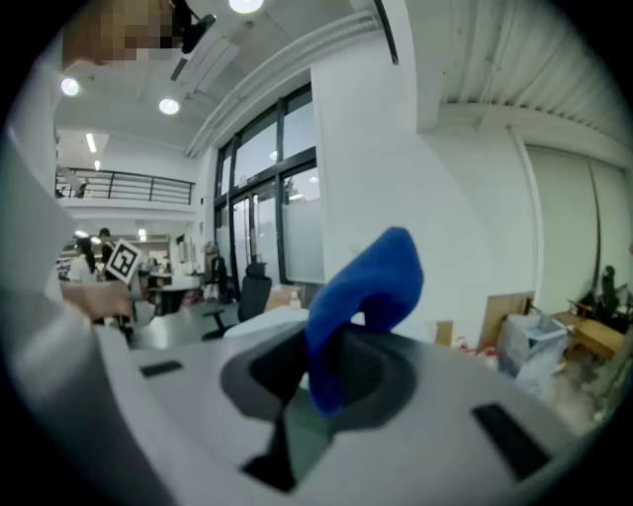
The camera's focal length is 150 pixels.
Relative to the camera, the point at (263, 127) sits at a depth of 269.4 cm.
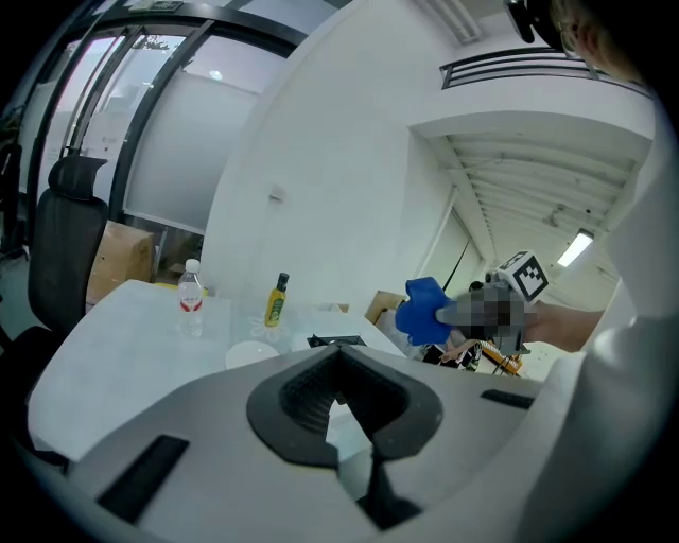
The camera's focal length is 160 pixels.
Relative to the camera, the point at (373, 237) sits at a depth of 146.7 cm.
